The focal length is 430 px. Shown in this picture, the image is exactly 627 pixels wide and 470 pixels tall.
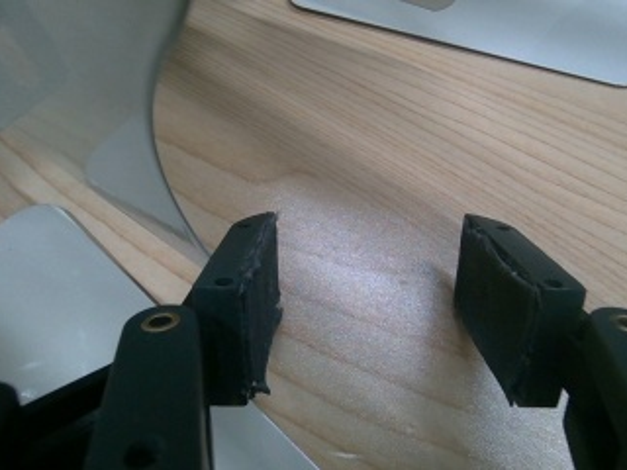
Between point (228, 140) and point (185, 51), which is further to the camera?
point (185, 51)

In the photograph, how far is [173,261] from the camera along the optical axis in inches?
4.56

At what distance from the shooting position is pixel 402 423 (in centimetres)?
9.4

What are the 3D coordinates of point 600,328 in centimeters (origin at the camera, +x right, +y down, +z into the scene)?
(4.2, 1.4, 6.0)

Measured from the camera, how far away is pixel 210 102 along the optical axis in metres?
0.145

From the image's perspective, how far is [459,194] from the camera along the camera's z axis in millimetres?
123

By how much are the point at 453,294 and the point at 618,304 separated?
4.3cm

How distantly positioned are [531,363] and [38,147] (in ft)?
0.487

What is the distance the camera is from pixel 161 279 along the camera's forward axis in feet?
0.373

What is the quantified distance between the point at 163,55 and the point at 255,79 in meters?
0.037

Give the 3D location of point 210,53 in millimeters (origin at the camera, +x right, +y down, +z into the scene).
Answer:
(-37, -66, 157)

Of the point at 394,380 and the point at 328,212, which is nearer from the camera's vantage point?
the point at 394,380

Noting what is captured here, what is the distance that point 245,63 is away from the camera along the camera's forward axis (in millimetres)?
154

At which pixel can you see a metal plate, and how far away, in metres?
(6, 284), 0.114 metres

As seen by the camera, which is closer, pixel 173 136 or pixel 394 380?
pixel 394 380

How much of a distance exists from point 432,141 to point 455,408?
3.12 inches

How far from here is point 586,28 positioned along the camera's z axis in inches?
6.25

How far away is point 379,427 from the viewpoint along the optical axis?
9.4 centimetres
